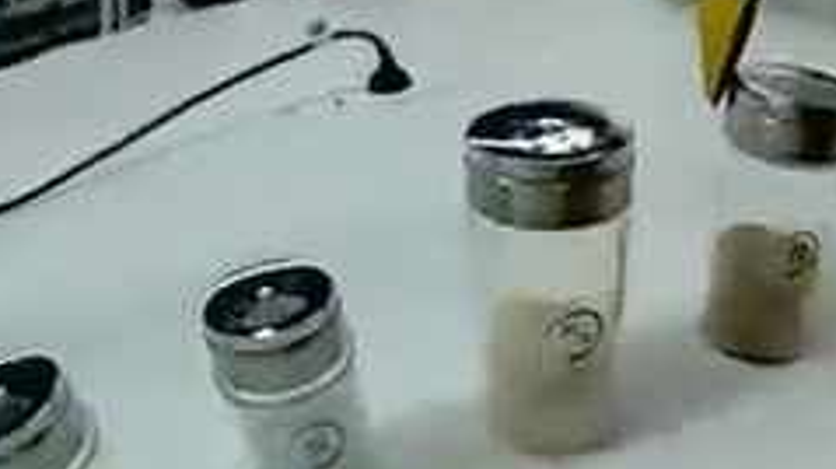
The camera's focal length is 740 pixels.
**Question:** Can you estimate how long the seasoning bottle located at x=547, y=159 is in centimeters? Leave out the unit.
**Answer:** 13.0

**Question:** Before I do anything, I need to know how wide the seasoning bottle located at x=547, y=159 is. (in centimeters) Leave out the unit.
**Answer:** 4.8

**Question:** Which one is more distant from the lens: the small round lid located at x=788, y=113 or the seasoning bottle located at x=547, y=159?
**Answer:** small round lid

